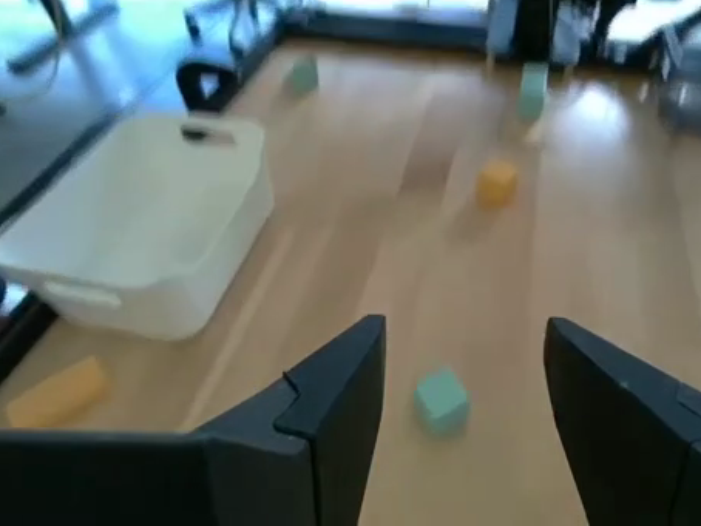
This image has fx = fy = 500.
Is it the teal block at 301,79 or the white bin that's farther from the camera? the teal block
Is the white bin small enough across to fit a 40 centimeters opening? yes
